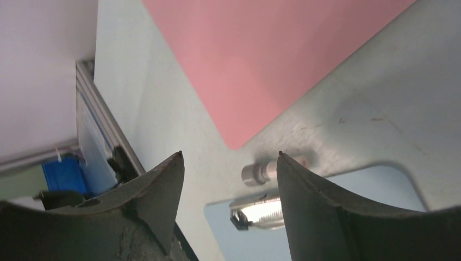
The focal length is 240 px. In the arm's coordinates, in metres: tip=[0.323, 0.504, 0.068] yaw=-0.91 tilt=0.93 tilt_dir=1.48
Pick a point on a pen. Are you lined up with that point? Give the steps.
Pen: pixel (261, 171)
Spot straight below the gripper: (273, 138)
Gap right in the image ~ -0.002 m
Gap up in the image ~ -0.025 m
Image right, in the arm's axes = (cos(yaw), sin(yaw)) = (cos(-0.91), sin(-0.91)) = (0.614, -0.790)
Image up, in the arm's axes = (-sin(yaw), cos(yaw)) = (0.790, 0.614)
Move = gap right * image right + gap up * image up = -0.002 * (0.614, -0.790) + (-0.025) * (0.790, 0.614) = (-0.021, -0.014) m
Target = tip + move = (0.323, 0.504) + (-0.021, -0.014) = (0.302, 0.490) m
Length of the move = sqrt((-0.021)**2 + (-0.014)**2) = 0.025 m
Lined up (within 0.02 m)? 0.025 >= 0.02, so no
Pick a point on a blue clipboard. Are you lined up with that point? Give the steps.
Blue clipboard: pixel (375, 187)
Spot straight below the gripper: (273, 138)
Gap right in the image ~ 0.074 m
Gap up in the image ~ -0.013 m
Image right, in the arm's axes = (cos(yaw), sin(yaw)) = (cos(-0.91), sin(-0.91)) = (0.614, -0.790)
Image up, in the arm's axes = (-sin(yaw), cos(yaw)) = (0.790, 0.614)
Move = gap right * image right + gap up * image up = 0.074 * (0.614, -0.790) + (-0.013) * (0.790, 0.614) = (0.035, -0.066) m
Target = tip + move = (0.323, 0.504) + (0.035, -0.066) = (0.358, 0.438) m
Length of the move = sqrt(0.035**2 + (-0.066)**2) = 0.075 m
Lined up (within 0.02 m)? 0.075 >= 0.02, so no
